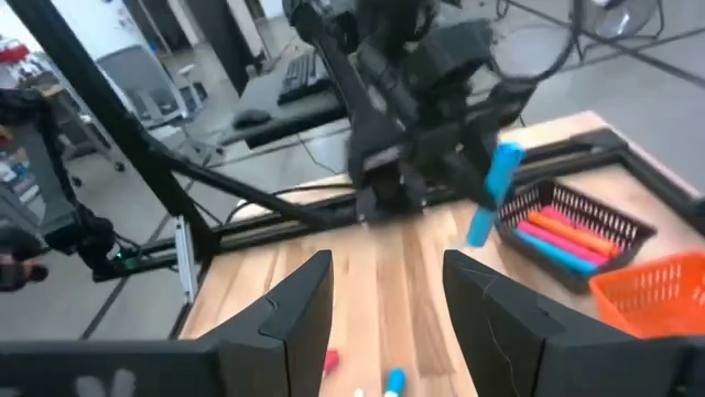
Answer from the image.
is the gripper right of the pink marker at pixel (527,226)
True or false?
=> false
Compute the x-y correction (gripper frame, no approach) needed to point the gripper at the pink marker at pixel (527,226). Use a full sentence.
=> To line the gripper up with the pink marker at pixel (527,226) in its own frame, it should move 228 millimetres right and 151 millimetres down.
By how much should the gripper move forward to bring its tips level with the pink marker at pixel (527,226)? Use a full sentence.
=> The forward distance from the fingertips along the gripper's pointing direction to the pink marker at pixel (527,226) is 351 millimetres.
